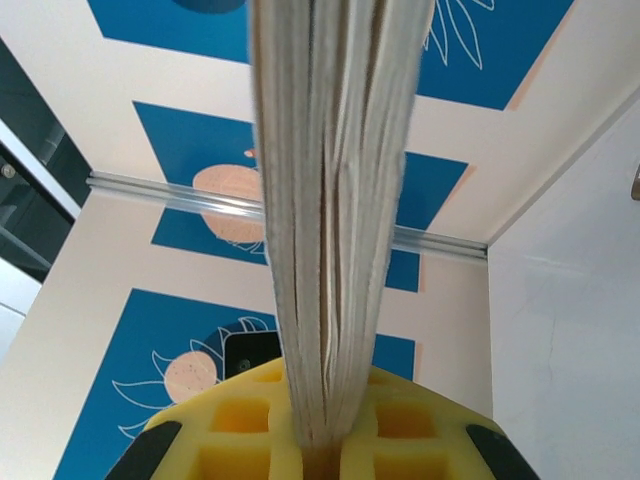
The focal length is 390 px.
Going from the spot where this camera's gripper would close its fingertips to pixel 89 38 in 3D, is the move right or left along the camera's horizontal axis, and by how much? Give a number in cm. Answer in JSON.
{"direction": "left", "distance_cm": 35.0}

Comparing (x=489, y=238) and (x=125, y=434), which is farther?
(x=489, y=238)

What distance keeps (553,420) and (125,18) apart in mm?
821

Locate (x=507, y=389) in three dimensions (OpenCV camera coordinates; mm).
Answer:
(325, 258, 663)

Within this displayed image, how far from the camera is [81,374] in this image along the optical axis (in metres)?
0.74

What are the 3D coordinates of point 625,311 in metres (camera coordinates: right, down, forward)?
(0.353, 0.084, 0.444)

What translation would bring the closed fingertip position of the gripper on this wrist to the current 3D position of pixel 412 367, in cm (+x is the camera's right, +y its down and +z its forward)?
(19.3, 22.9, 70.2)

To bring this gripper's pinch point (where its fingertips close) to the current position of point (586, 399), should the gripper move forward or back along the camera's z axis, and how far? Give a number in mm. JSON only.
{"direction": "forward", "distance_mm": 385}

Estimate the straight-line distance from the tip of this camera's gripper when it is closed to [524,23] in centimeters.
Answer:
53.7

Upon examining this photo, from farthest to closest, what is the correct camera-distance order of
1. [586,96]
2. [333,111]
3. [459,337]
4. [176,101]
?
[459,337] > [176,101] > [586,96] > [333,111]

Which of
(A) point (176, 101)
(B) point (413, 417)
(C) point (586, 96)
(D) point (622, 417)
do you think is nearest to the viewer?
(B) point (413, 417)

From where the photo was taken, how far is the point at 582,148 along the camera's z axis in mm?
589

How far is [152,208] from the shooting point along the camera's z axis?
3.008ft

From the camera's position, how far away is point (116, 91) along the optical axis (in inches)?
26.81

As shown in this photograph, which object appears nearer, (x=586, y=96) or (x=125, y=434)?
(x=586, y=96)

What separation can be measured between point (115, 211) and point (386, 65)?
98.5 cm

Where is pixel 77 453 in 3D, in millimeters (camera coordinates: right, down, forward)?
(-421, 379, 683)

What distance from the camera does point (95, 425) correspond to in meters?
0.70

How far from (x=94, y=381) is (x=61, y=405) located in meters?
0.07

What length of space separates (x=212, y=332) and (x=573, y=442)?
622 mm

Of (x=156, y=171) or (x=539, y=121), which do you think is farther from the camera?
(x=156, y=171)

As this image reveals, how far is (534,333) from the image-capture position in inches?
24.23

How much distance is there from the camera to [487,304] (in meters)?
0.87

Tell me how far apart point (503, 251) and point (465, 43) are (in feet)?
1.43

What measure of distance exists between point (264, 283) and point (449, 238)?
17.23 inches

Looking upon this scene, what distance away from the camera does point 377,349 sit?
0.81 metres

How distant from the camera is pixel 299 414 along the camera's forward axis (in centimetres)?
6.1
